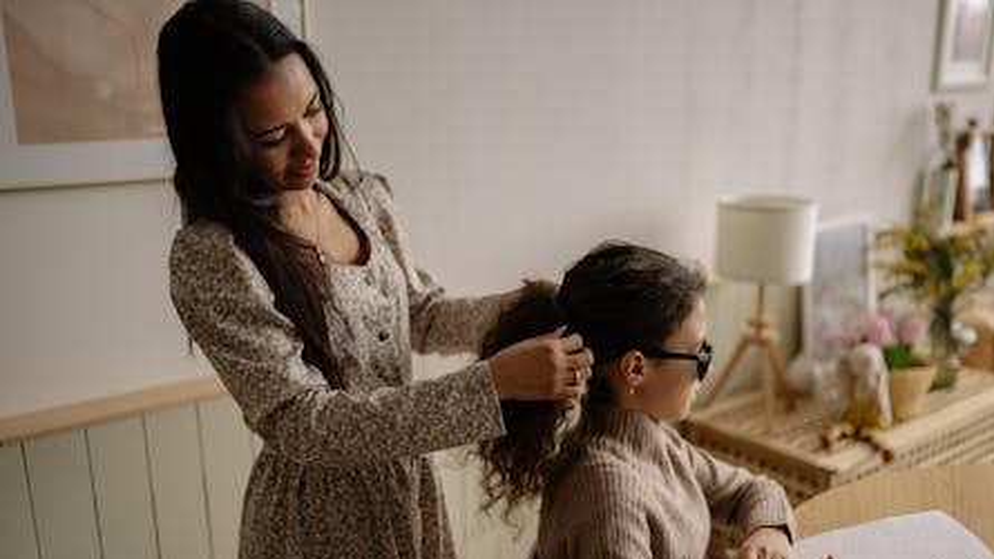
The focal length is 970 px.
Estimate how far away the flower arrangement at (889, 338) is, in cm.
276.0
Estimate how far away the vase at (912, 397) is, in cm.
271.3
